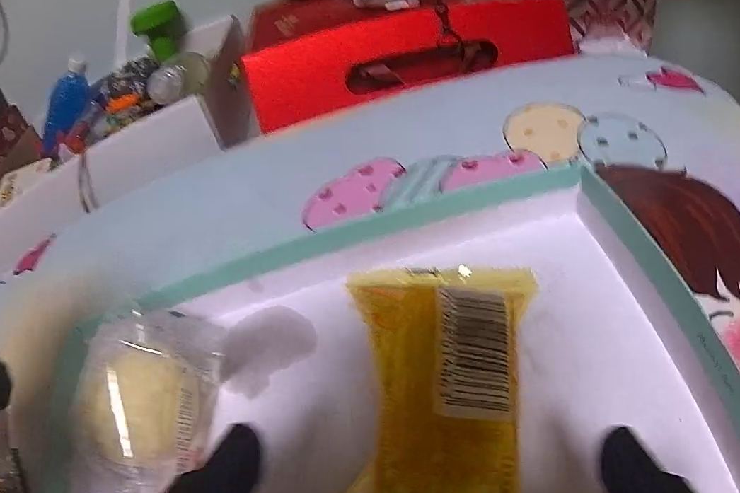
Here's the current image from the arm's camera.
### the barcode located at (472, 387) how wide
about 2.3 cm

